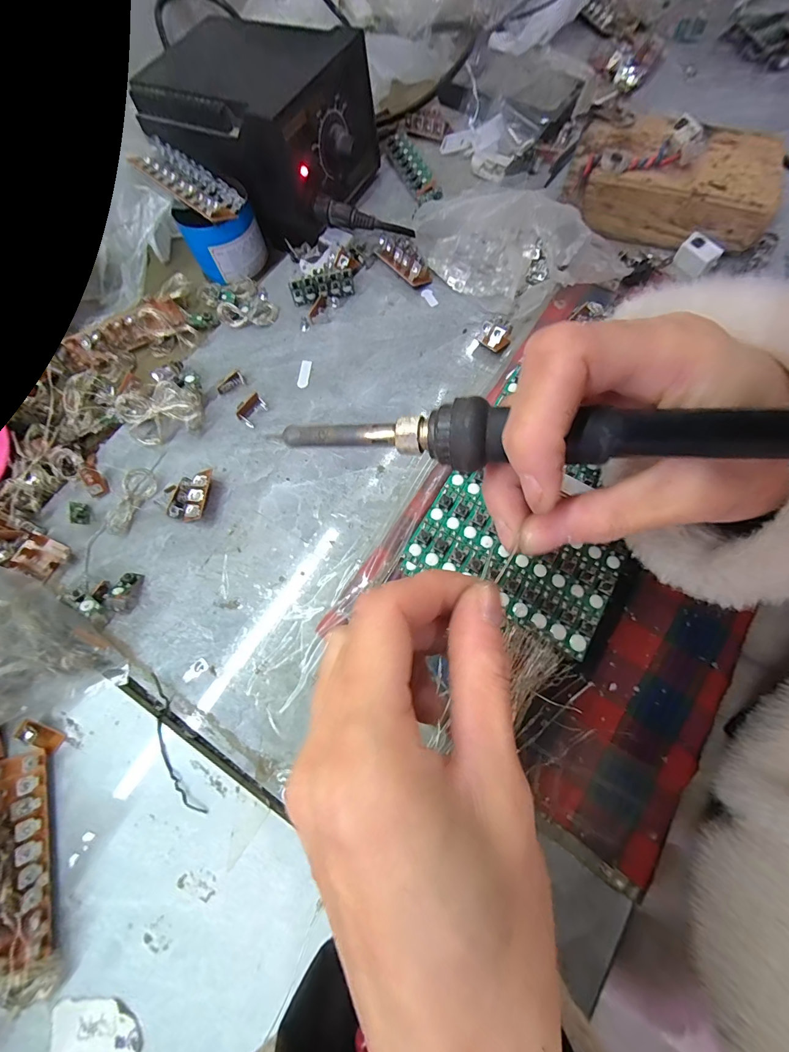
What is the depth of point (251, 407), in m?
0.27
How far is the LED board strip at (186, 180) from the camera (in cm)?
28.2
